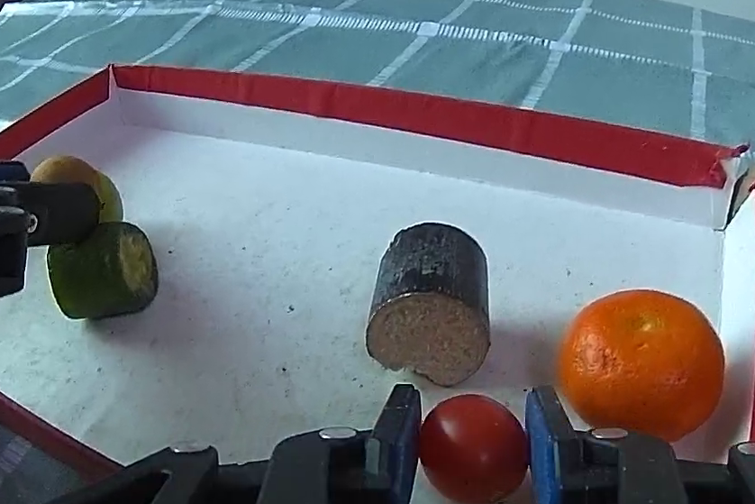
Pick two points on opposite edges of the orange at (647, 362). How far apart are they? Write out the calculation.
Physical size: about 4.5 cm
Endpoints: (558, 346), (724, 377)
Apparent size = sqrt((724 - 558)^2 + (377 - 346)^2) = 169 px
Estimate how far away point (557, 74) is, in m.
0.393
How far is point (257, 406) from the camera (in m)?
0.186
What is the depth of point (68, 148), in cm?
29.5
